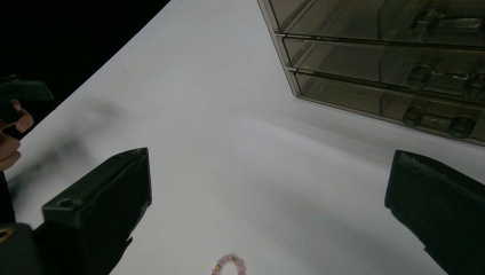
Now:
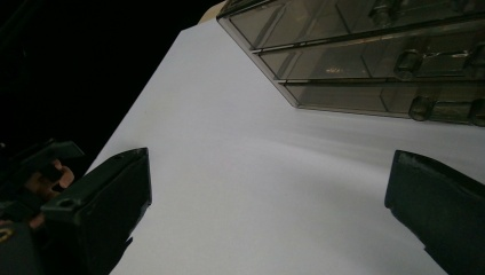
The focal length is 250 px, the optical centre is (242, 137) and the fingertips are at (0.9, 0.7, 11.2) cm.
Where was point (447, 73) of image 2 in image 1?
[448, 90]
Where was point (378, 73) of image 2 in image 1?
[386, 79]
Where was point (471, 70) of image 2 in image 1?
[468, 90]
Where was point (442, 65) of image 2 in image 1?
[446, 82]
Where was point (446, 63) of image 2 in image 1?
[450, 81]
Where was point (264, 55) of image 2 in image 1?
[287, 40]
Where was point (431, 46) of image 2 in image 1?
[439, 65]
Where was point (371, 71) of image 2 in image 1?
[382, 76]
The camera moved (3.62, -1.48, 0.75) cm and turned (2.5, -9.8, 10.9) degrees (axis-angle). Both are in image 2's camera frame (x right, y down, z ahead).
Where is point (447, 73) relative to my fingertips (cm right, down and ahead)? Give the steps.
Match in image 1: (448, 90)
Lens distortion: small
Without the rotation = (448, 90) rotated by (-2.5, 9.8, -10.9) degrees = (514, 45)
Parallax in x = 514 − 447 = 67 px
Pixels from centre = 514 − 242 = 272 px
Depth = (focal length × move right − pixels from centre × move ahead) ÷ parallax = (250 × 3.62 − 272 × 0.75) ÷ 67 = (905 − 204) ÷ 67 = 701 ÷ 67 = 10.5 cm
Right of the camera ≈ 8.8 cm
Down from the camera ≈ -2.7 cm
From the fingertips = (right, down, depth) − fingertips = (8.8, -2.7, 10.5) − (0.9, 0.7, 11.2) = (7.9, -3.4, -0.7) cm
Would the fingertips close on that exact spot? no
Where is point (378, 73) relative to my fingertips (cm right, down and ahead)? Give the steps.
Match in image 1: (386, 79)
Lens distortion: small
Without the rotation = (386, 79) rotated by (-2.5, 9.8, -10.9) degrees = (432, 51)
Parallax in x = 432 − 378 = 54 px
Pixels from centre = 432 − 242 = 190 px
Depth = (focal length × move right − pixels from centre × move ahead) ÷ parallax = (250 × 3.62 − 190 × 0.75) ÷ 54 = (905 − 142.5) ÷ 54 = 762.5 ÷ 54 = 14.1 cm
Right of the camera = (x − centre x) × depth ÷ focal length = (378 − 242) × 14.1 ÷ 250 = 7.7 cm
Down from the camera = (y − centre y) × depth ÷ focal length = (73 − 137) × 14.1 ÷ 250 = -3.6 cm
From the fingertips = (right, down, depth) − fingertips = (7.7, -3.6, 14.1) − (0.9, 0.7, 11.2) = (6.8, -4.3, 2.9) cm
Would the fingertips close on that exact spot? no
